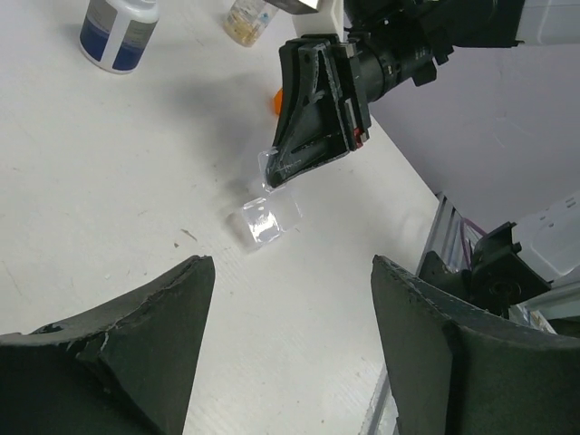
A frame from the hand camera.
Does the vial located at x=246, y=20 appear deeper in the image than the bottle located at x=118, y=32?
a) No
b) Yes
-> b) Yes
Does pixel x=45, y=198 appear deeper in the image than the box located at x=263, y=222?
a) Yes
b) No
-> b) No
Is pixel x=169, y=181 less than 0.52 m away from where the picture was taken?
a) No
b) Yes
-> b) Yes
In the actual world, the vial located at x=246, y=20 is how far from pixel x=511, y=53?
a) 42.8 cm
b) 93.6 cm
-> a) 42.8 cm
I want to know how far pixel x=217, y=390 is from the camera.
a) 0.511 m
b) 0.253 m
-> b) 0.253 m
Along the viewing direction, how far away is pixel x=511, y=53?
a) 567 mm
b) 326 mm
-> a) 567 mm
